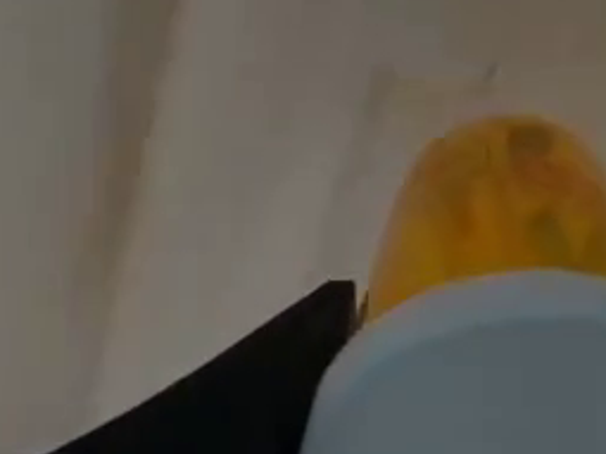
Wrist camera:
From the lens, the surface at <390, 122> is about 188 millimeters away.
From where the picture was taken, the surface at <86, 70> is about 193 millimeters away.
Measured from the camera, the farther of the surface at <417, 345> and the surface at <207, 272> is the surface at <207, 272>.
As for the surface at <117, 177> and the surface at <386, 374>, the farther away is the surface at <117, 177>.
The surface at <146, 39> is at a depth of 189 millimeters.
